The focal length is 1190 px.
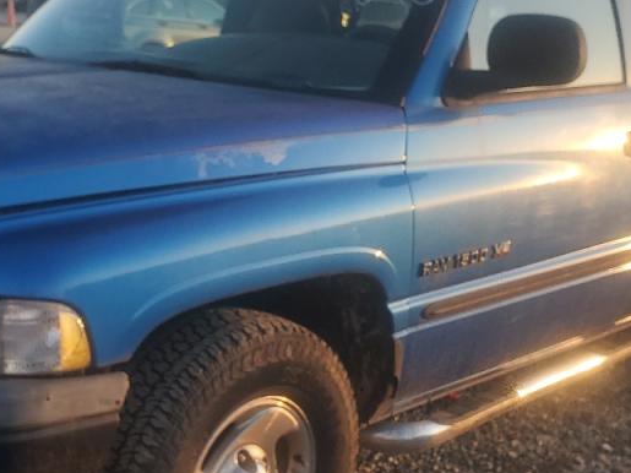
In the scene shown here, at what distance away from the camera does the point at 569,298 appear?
4074mm

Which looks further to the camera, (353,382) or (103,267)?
(353,382)

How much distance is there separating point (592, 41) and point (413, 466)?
1.64 m

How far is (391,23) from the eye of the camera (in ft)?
11.9

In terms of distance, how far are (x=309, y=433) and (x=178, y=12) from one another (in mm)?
1557

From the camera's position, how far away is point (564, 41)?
11.2 ft

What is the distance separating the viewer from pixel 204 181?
2.82 m

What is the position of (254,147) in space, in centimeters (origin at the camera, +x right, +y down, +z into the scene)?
(-15, -22, 294)

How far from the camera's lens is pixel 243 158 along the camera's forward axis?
290 centimetres

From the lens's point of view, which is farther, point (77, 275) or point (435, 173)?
point (435, 173)

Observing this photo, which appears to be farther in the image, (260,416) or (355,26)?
(355,26)

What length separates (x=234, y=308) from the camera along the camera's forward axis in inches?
117

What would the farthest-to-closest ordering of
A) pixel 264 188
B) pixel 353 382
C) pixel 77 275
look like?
pixel 353 382 > pixel 264 188 > pixel 77 275

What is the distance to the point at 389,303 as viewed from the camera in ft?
10.8

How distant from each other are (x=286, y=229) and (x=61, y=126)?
59cm

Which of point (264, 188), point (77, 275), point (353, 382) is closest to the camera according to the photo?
point (77, 275)

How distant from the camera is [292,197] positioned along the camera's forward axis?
2975 millimetres

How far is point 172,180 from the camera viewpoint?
2.76 meters

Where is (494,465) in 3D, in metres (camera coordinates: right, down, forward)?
(0.67, 0.86, 4.47)

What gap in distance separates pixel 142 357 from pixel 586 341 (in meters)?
2.16

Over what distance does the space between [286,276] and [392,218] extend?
1.37 feet

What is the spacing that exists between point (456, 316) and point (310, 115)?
0.80m

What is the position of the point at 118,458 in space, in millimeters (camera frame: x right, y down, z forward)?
(-451, 508, 2679)
